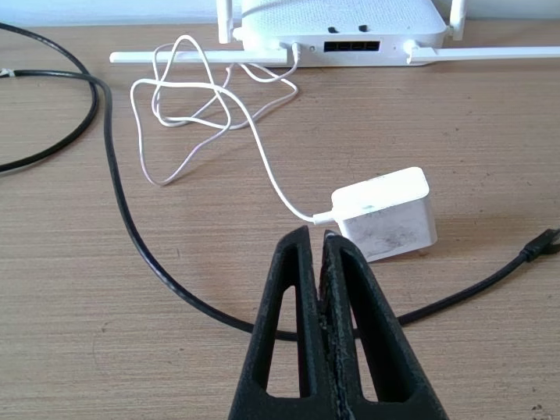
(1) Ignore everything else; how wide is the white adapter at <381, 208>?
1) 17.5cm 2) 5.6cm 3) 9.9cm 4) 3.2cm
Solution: 2
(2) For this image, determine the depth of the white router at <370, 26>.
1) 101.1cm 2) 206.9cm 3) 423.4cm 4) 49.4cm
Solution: 4
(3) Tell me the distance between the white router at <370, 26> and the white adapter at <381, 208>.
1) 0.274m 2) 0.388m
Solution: 1
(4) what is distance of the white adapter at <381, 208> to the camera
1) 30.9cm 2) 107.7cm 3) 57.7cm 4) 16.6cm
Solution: 1
